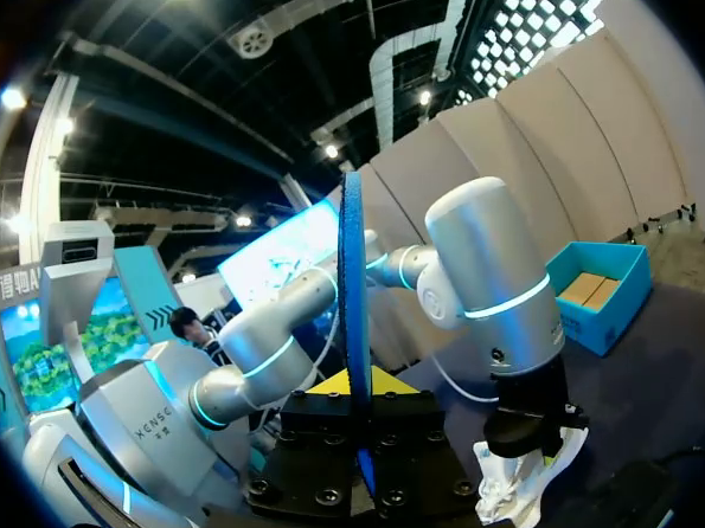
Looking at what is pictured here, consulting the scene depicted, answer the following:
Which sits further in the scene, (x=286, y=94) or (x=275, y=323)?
(x=286, y=94)

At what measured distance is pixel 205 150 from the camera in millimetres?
3831

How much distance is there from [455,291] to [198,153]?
513.2 cm

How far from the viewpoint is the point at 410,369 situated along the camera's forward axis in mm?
980

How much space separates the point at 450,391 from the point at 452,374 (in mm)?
88

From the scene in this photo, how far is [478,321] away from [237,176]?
6143 millimetres

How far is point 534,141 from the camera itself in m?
1.61

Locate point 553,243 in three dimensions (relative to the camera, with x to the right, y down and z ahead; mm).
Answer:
(1782, -211, 1686)

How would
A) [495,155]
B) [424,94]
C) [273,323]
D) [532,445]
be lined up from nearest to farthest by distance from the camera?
1. [532,445]
2. [273,323]
3. [495,155]
4. [424,94]

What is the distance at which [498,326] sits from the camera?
0.19m

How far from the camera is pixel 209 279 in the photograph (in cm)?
344.9

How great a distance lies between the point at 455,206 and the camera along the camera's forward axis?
201mm

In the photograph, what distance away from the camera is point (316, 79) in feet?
12.73

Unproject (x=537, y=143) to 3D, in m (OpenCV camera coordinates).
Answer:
(1.651, -1.126, 1.609)

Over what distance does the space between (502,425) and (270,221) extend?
703.3 cm

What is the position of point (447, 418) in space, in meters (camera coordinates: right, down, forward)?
(0.268, 0.441, 0.577)

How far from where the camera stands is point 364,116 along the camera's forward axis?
18.466 ft

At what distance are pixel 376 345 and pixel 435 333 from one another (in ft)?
1.93

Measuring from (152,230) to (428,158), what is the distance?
17.498ft

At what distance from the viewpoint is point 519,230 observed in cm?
18.1

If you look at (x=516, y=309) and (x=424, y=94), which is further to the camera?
(x=424, y=94)

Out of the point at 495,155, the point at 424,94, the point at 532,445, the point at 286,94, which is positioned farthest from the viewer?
the point at 424,94
